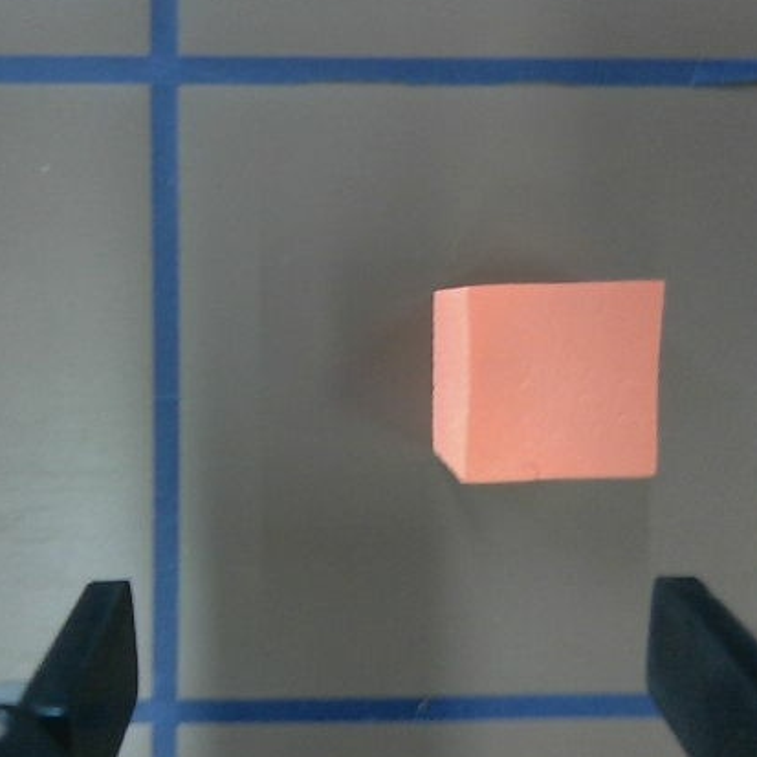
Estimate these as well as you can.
**How far should you strafe to line up with the orange block near (x=543, y=369)? (Unit: centimetres)**
Right: 5.2 cm.

**Is the orange block near (x=543, y=369) beyond where the jaws end up after a 5 cm advance along their pointing direction?**
Yes.

**In the wrist-mounted camera's picture, how far above or below the tool's aim does the orange block near (x=543, y=369) appear? (Unit: centimetres)**
Up: 2.5 cm.

